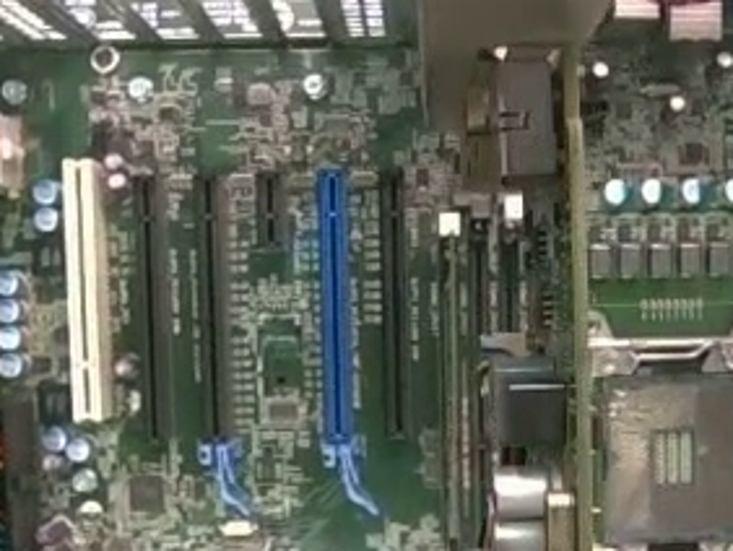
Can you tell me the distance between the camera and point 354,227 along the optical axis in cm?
35.2

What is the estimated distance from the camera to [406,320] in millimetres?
349

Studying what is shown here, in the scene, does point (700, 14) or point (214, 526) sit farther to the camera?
point (214, 526)

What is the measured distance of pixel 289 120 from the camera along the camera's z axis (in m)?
0.35

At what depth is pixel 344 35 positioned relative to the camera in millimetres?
343

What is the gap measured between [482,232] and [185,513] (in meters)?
0.14

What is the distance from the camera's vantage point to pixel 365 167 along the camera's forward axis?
353 millimetres

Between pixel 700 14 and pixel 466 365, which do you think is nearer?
pixel 700 14

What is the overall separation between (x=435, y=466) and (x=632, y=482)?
69mm

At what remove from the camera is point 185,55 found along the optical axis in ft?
1.18

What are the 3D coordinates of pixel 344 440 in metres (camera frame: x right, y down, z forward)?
(-0.007, 0.055, 0.341)

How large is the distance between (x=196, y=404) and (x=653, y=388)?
15.7 cm

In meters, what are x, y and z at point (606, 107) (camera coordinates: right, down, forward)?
(0.082, -0.057, 0.348)

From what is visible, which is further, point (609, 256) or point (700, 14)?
point (609, 256)

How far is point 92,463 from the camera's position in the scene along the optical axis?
354mm

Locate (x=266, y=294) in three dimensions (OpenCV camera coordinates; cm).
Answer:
(-3.3, 0.7, 35.3)

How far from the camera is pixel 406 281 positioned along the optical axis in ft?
1.15

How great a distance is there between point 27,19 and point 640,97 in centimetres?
19.7

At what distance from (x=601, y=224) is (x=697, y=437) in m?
0.08

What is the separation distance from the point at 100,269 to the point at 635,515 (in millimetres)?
199

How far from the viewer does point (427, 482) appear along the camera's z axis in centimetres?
34.8
